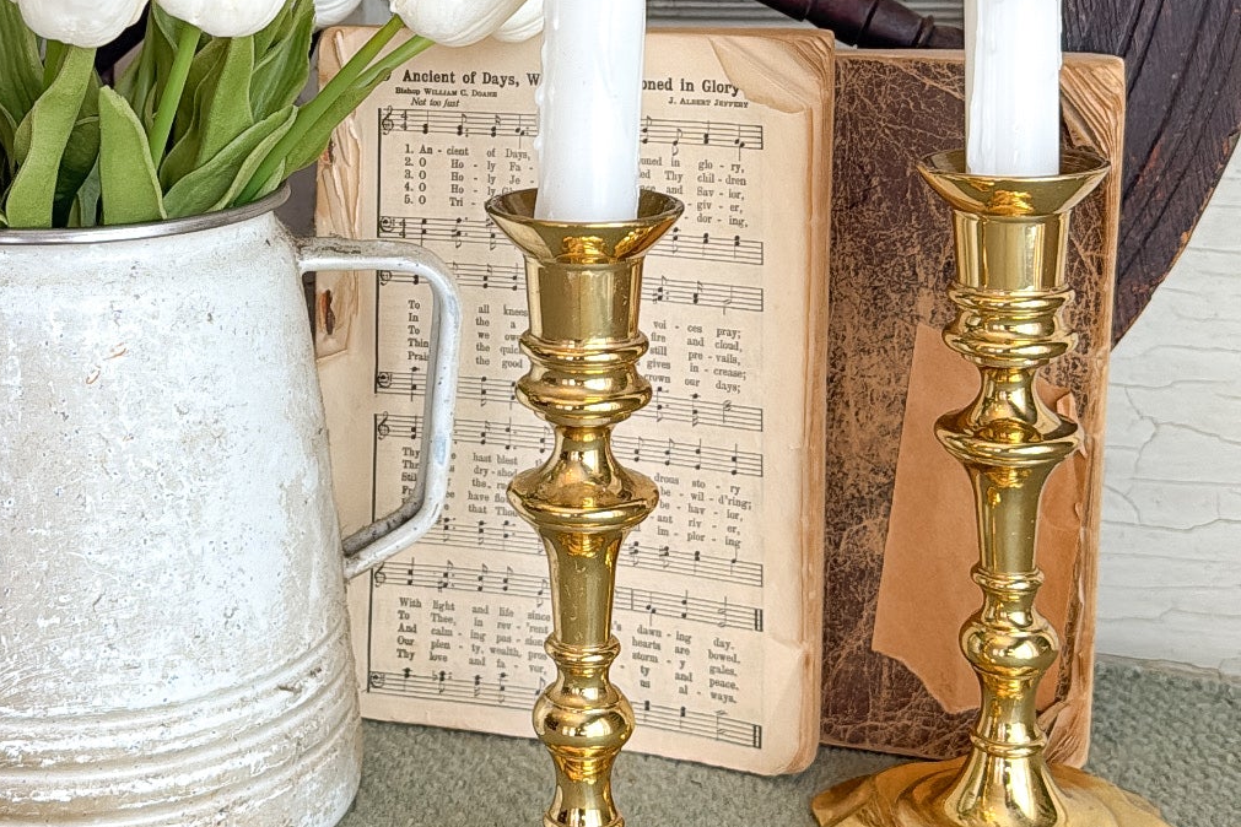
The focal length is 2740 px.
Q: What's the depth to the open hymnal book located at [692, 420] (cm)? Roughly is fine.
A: ~80 centimeters
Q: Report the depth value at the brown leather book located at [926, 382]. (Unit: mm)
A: ~807 millimeters
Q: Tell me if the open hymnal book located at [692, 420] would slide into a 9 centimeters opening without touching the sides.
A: no
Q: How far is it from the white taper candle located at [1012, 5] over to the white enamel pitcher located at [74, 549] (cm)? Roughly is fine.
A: ~28 centimeters
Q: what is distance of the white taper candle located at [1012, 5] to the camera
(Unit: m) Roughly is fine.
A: ~0.71 meters
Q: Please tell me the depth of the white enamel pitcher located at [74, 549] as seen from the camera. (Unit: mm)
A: ~703 millimeters
